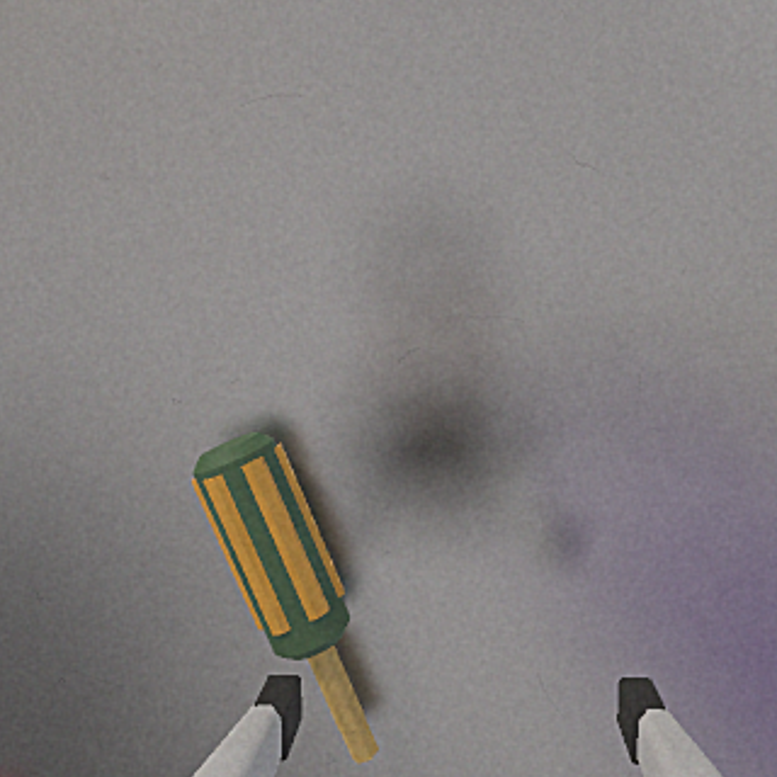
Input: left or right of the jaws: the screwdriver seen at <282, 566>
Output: left
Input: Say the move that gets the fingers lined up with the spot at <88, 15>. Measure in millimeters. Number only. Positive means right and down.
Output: [-92, -156]
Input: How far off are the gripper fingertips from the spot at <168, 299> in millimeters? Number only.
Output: 123
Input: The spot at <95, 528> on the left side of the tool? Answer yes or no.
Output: yes
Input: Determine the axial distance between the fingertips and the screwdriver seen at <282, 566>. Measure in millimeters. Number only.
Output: 23
